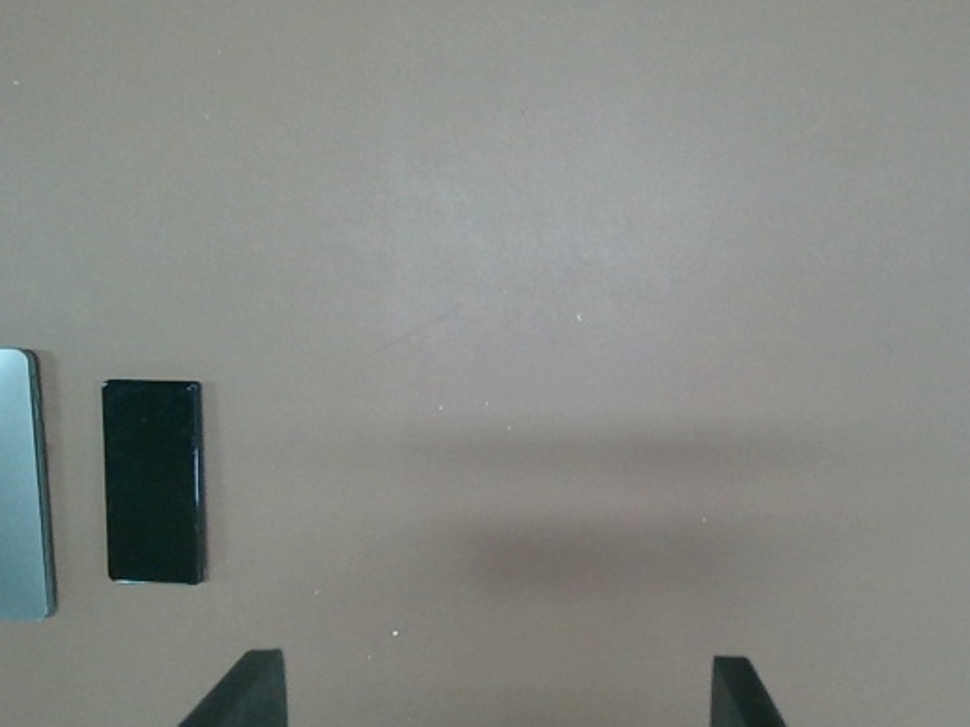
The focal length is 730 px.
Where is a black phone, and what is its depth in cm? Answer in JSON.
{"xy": [152, 415], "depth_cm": 54.1}
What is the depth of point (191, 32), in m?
0.52
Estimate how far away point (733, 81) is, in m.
0.52
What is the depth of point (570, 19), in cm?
51.2
